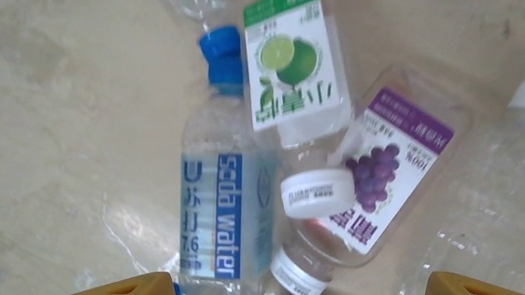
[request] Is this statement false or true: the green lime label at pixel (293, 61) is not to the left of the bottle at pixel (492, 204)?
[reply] false
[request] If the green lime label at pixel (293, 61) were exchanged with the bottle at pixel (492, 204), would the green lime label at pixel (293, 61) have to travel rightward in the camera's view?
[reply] yes
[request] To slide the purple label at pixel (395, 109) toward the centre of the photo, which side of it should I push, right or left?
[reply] right
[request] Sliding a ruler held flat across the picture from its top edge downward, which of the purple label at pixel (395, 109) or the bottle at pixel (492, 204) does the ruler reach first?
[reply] the purple label
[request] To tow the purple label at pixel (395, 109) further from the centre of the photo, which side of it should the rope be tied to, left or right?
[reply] right
